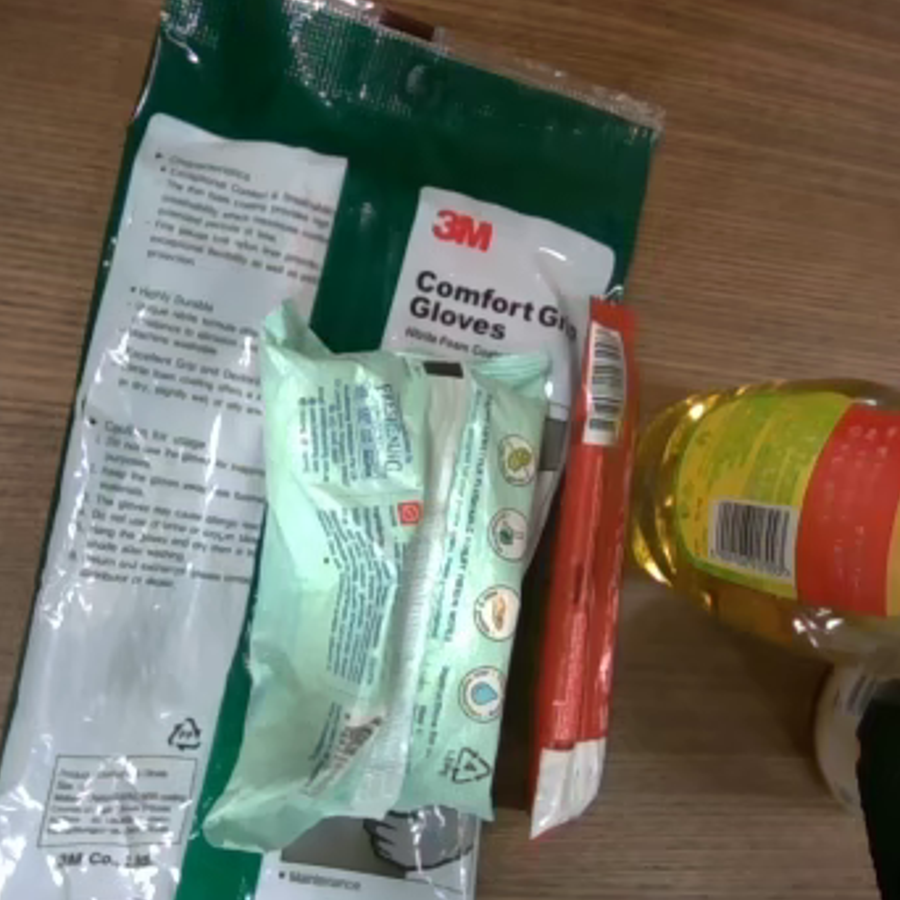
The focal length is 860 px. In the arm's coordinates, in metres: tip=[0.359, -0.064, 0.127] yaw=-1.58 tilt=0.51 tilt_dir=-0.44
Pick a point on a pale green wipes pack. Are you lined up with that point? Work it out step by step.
Pale green wipes pack: at (403, 432)
Where the gripper would land: (308, 584)
Offset right in the image ≈ 0.020 m
Offset up in the image ≈ 0.034 m
Image right, in the arm's axes = (cos(yaw), sin(yaw)) = (cos(-1.58), sin(-1.58)) = (-0.009, -1.000)
Image up, in the arm's axes = (-sin(yaw), cos(yaw)) = (1.000, -0.009)
Move = offset right × image right + offset up × image up = 0.020 × (-0.009, -1.000) + 0.034 × (1.000, -0.009) = (0.034, -0.020) m
New position = tip + move = (0.359, -0.064) + (0.034, -0.020) = (0.393, -0.084) m
Distance to move = √(0.034² + (-0.020)²) = 0.039 m
Lined up (within 0.02 m)? 0.039 ≥ 0.02, so no
